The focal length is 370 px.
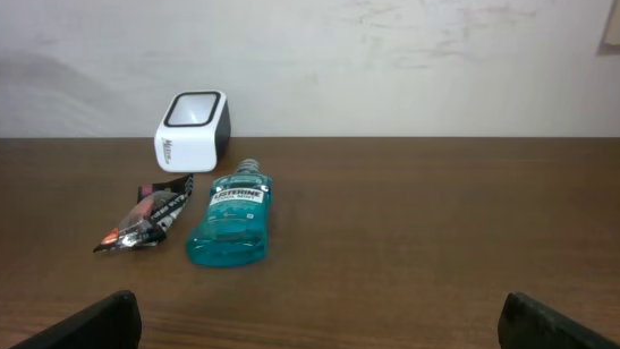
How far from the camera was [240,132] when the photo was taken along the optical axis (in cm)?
66.3

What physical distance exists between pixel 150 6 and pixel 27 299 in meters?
0.45

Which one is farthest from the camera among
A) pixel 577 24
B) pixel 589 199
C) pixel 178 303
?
pixel 577 24

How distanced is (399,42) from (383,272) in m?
0.37

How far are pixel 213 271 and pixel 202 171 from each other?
221mm

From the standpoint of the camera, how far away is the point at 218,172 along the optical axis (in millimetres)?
541

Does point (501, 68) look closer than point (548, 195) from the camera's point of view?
No

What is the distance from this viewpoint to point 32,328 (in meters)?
0.31

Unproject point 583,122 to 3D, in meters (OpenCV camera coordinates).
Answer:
(0.436, -0.082, 0.576)

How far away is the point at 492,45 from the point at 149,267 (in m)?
0.55

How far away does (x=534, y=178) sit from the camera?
1.558 feet

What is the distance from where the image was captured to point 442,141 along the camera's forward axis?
1.947 feet

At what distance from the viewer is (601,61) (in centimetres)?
53.0

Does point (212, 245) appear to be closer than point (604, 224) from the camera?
Yes

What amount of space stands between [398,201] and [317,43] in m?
0.28

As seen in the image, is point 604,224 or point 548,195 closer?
point 604,224

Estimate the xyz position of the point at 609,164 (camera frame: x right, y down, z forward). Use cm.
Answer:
(41.1, -1.3, 49.4)

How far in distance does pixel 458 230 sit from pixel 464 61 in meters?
0.30

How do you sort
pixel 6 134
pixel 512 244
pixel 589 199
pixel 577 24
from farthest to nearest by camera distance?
pixel 6 134
pixel 577 24
pixel 589 199
pixel 512 244

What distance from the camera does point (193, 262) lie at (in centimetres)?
37.2

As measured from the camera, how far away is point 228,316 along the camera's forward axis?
1.014 ft

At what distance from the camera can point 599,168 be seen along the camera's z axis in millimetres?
490

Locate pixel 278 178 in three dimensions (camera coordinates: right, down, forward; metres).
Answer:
(-0.044, 0.006, 0.517)
